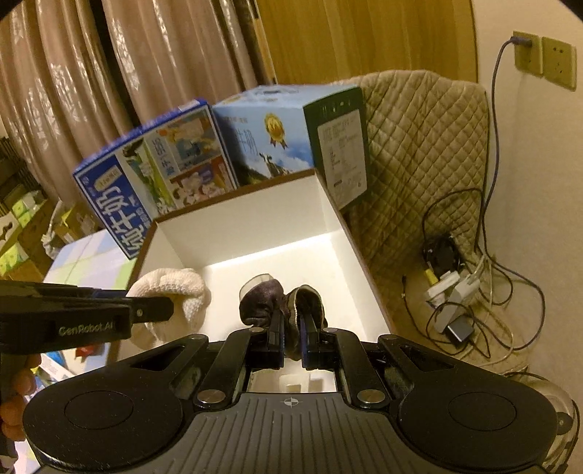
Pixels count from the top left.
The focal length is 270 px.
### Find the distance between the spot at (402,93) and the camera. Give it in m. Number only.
0.448

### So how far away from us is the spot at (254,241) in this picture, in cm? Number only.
41.3

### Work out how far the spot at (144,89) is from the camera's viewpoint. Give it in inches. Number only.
41.7

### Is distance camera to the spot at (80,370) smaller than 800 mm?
Yes.

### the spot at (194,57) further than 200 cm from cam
No.

